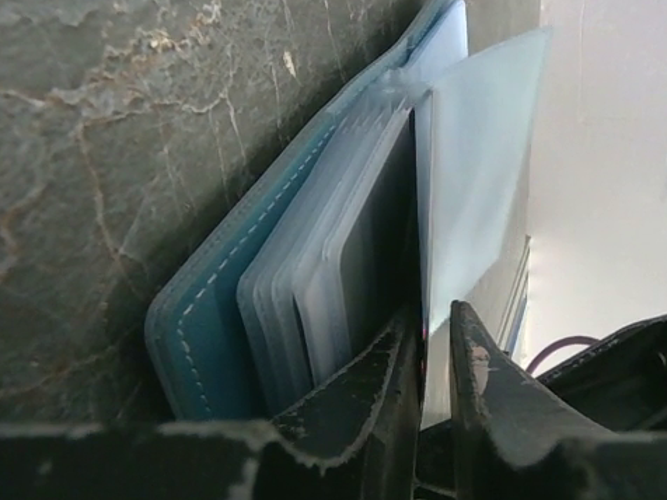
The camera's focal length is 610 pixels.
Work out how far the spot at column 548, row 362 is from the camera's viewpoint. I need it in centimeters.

The camera is 68.0 cm from the spot at column 548, row 362.

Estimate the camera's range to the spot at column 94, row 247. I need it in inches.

Roughly 3.1 in.

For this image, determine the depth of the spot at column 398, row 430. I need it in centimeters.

I'd estimate 8.4 cm.

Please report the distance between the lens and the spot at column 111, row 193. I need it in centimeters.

The depth is 7.9 cm.

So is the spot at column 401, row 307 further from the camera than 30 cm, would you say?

no

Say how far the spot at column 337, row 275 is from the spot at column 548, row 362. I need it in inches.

Looks like 25.2 in.

